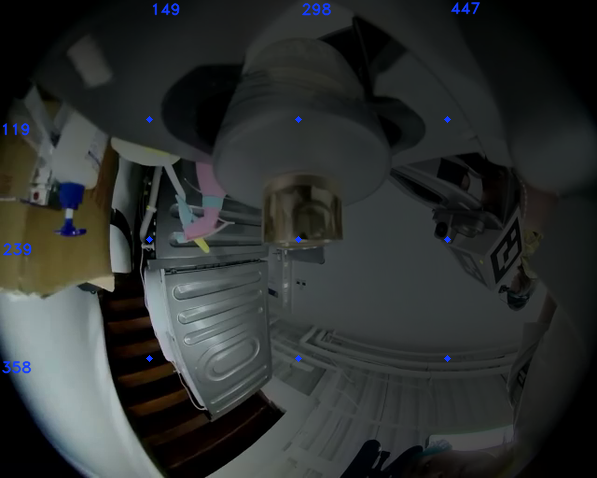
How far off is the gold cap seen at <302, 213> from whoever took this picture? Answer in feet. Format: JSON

{"answer_ft": 0.2}

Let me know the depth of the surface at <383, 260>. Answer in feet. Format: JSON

{"answer_ft": 5.2}

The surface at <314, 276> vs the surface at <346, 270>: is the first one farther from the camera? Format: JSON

{"answer": true}

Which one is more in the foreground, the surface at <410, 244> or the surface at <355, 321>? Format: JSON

{"answer": "surface at <410, 244>"}

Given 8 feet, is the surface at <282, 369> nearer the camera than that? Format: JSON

{"answer": true}

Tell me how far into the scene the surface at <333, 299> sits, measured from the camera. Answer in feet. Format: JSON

{"answer_ft": 6.5}

